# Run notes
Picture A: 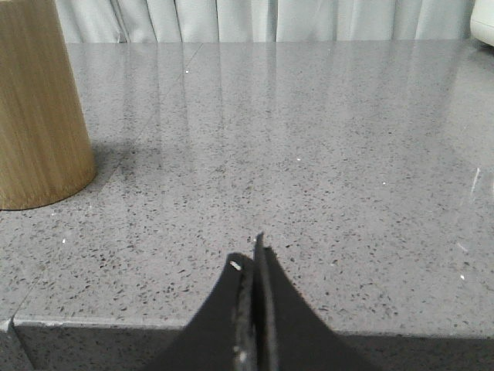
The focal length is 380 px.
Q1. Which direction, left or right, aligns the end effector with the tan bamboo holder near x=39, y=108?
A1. left

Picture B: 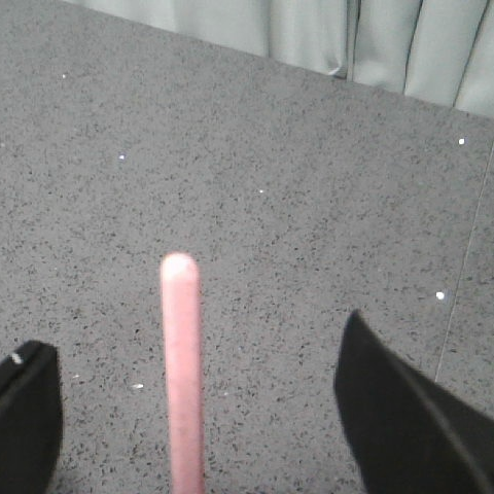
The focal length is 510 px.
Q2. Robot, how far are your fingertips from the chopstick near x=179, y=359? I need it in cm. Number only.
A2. 1.5

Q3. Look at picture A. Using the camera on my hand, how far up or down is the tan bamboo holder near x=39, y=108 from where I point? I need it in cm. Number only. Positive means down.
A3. -2.7

